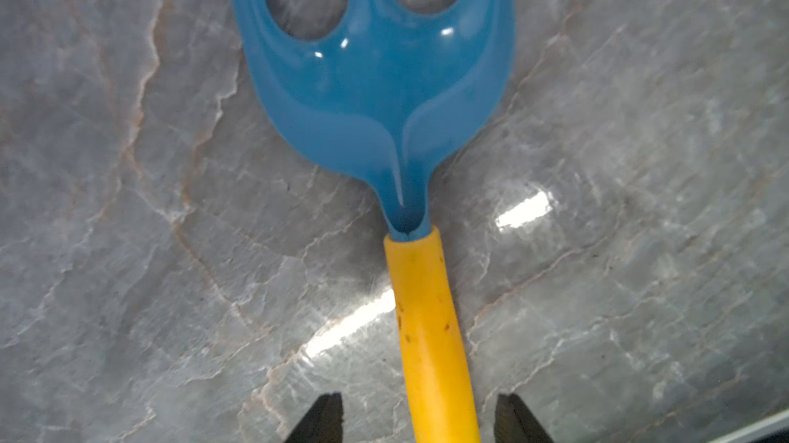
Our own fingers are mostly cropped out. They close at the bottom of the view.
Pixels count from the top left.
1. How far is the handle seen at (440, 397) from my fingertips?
1.5 centimeters.
